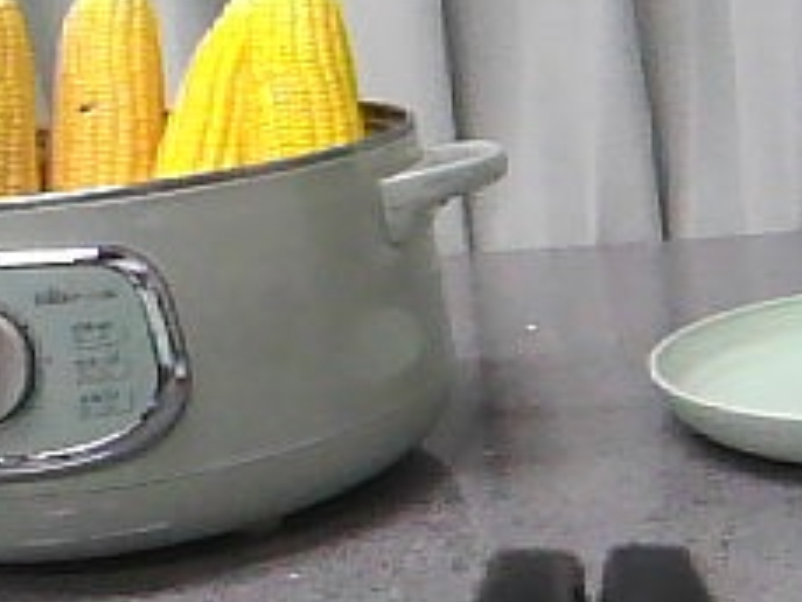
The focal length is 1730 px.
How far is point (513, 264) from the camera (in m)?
1.055
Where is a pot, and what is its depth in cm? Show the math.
Pixel: (54, 376)
Edges: (116, 190), (150, 545)
Size in pixels = sqrt((150 - 116)**2 + (545 - 190)**2) = 357 px
Actual size ~ 12.1 cm
Distance from the camera = focal length * actual size / size in pixels = 1730 * 12.1 / 357 = 58.6 cm
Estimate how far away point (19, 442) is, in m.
0.561
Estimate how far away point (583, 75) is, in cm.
107.3
